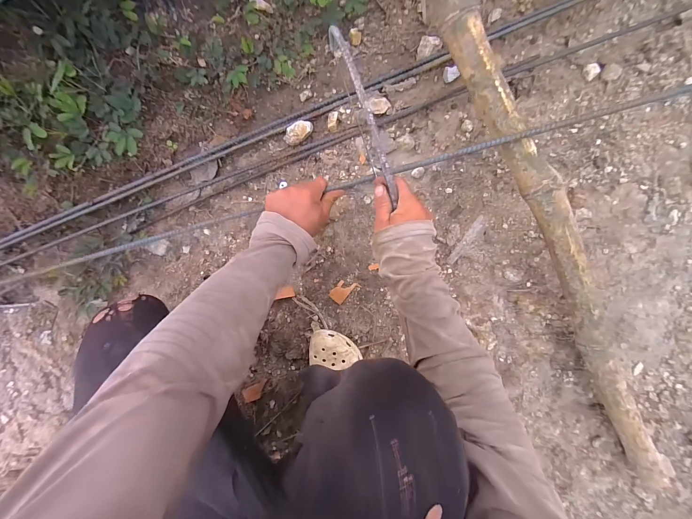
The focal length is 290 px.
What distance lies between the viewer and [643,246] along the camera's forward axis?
0.55m

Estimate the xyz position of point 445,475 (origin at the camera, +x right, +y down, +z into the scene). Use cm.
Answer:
(6.8, 14.8, 20.0)

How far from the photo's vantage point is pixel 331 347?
571mm

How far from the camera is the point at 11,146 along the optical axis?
521 millimetres

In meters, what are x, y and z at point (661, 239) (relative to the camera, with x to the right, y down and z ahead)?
(0.596, -0.037, 0.549)

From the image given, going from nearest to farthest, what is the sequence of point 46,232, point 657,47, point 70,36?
point 70,36 → point 657,47 → point 46,232

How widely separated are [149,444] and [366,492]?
15.9cm

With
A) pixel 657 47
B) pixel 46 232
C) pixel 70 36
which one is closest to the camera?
pixel 70 36

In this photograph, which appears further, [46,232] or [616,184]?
[46,232]

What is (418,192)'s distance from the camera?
57.2 cm

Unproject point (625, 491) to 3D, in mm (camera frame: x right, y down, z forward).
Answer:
(577, 480, 601)

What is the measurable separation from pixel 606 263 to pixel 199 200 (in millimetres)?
832

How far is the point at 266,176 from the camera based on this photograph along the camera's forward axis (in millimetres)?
596

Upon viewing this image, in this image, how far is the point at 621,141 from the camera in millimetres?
550

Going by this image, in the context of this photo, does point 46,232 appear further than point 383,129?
Yes

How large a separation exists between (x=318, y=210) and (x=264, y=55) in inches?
12.72

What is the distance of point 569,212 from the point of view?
44.1 cm

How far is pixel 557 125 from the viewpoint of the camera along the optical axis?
41.5 cm

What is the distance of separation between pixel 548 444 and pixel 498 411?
451 millimetres

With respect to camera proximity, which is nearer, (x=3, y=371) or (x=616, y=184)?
(x=616, y=184)

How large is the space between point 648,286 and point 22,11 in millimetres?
1210

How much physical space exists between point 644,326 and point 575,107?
45.5cm

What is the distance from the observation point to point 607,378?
52.0 centimetres
